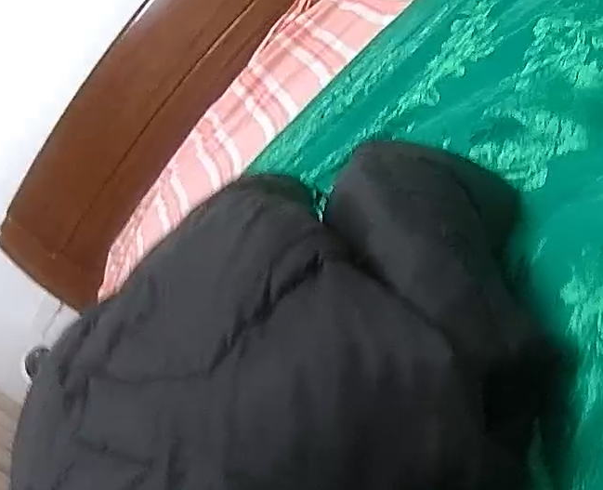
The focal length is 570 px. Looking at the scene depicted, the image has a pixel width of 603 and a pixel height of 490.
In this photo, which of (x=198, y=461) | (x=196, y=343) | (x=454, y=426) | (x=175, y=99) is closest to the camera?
(x=454, y=426)

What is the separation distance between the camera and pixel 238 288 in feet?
0.57

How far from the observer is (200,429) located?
0.501 ft

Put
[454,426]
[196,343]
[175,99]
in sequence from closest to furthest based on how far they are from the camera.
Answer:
[454,426], [196,343], [175,99]

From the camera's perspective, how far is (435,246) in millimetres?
169

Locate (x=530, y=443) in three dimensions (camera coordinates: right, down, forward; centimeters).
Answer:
(6.5, 5.4, 14.4)

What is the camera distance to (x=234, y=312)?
168 mm

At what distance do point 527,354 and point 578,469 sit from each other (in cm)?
3.4

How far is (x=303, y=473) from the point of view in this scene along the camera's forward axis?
12.9 cm

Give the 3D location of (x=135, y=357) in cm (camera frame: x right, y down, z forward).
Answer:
(-6.0, 3.8, 19.5)

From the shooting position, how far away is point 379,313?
0.489 ft

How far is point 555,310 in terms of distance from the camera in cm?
17.6

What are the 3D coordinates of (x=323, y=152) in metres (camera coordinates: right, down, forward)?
(0.024, -0.107, 0.650)

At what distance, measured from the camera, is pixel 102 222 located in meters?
2.23

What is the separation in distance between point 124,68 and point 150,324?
2090 mm

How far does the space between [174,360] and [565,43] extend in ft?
0.99

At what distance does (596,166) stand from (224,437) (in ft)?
0.62

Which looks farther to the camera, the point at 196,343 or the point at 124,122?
the point at 124,122

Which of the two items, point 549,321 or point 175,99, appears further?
point 175,99

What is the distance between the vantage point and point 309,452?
0.430 feet

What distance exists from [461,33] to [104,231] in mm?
1980

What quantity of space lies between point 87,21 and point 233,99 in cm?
88.3

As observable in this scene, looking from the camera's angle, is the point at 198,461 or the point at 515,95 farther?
the point at 515,95
